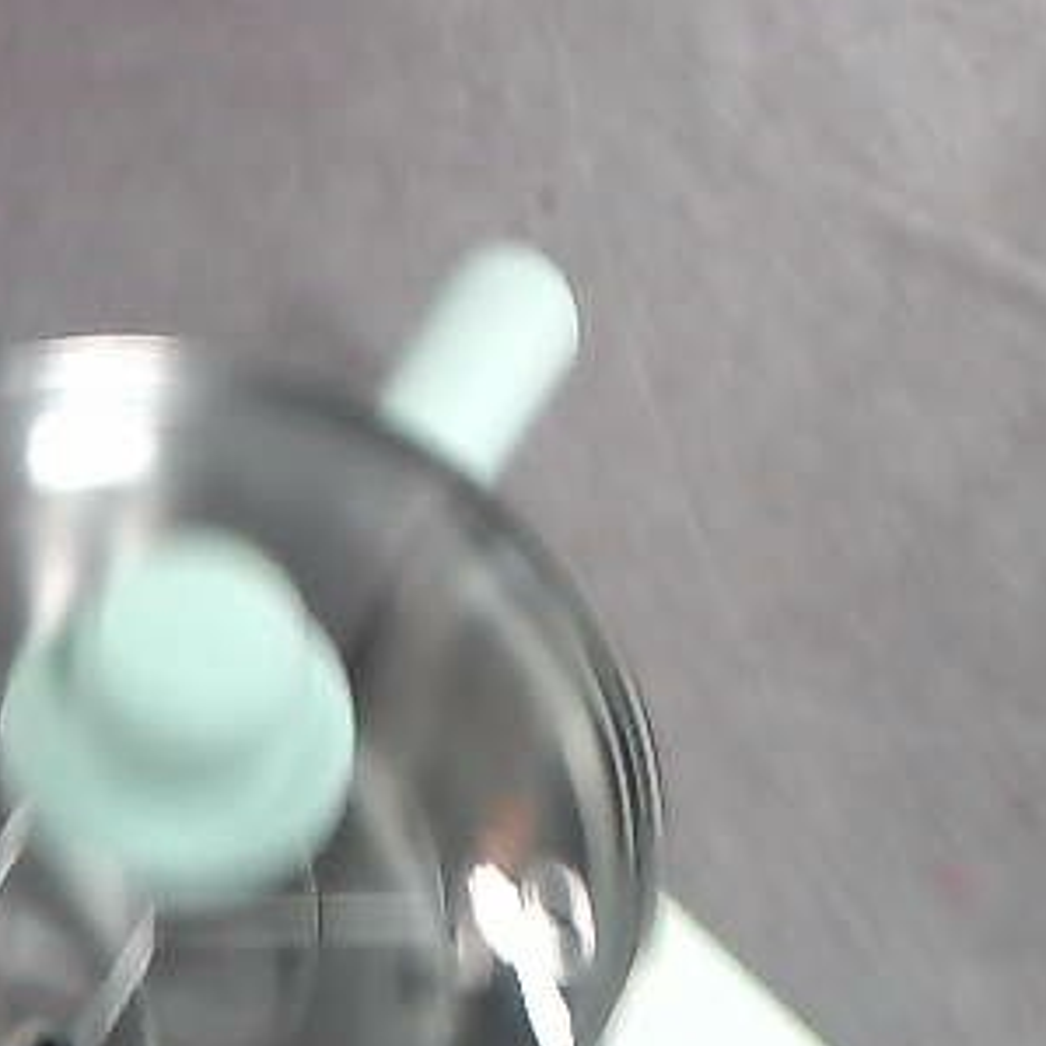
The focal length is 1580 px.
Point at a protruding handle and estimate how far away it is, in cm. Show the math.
Location: (488, 355)
Opposite edges: (429, 316), (551, 392)
Span in pixels = √((551 - 429)² + (392 - 316)²) = 144 px
Real span ≈ 3.0 cm
Depth = focal length · real span / span in pixels = 1580 · 3.0 / 144 = 32.9 cm
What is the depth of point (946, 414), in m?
0.538
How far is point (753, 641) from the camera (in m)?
0.470
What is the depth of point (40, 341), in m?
0.449
